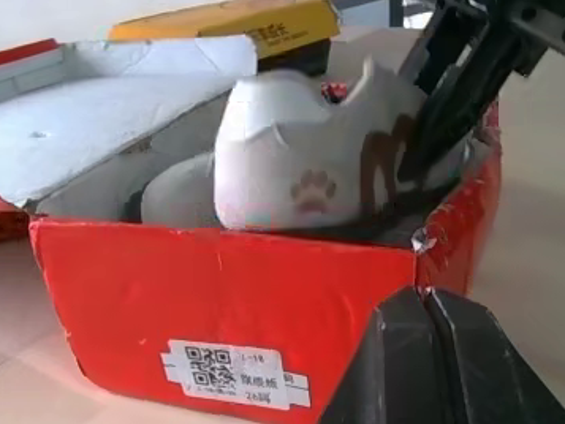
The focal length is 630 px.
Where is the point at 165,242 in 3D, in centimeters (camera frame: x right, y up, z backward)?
(-3.5, -1.0, -19.5)

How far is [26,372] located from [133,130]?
0.364 ft

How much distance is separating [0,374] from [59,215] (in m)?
0.077

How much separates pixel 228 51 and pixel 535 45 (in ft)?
0.636

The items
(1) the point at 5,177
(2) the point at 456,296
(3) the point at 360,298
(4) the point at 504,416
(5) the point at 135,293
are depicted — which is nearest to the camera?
(4) the point at 504,416

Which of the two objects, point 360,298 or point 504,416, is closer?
point 504,416

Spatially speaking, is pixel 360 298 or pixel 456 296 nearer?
pixel 456 296

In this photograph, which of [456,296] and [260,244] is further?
[260,244]

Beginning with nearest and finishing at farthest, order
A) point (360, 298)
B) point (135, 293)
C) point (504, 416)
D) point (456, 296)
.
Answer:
point (504, 416) < point (456, 296) < point (360, 298) < point (135, 293)

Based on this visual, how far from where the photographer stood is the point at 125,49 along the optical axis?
16.18 inches

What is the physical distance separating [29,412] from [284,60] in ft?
1.458

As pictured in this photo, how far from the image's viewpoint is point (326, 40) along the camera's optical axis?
25.83 inches

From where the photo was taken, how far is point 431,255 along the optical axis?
0.168 m

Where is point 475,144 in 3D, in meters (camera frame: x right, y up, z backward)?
(0.083, 0.029, -0.262)

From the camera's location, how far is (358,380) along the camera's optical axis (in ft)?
0.229

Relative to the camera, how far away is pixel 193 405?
0.221 metres

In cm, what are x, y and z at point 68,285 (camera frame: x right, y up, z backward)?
(-7.2, -2.6, -22.0)

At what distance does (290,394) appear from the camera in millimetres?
200

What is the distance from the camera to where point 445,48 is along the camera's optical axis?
25.9 centimetres

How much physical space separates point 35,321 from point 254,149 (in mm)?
151

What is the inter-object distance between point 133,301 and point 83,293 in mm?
20

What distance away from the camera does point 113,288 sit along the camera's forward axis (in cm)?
21.3

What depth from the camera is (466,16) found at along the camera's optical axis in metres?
0.249
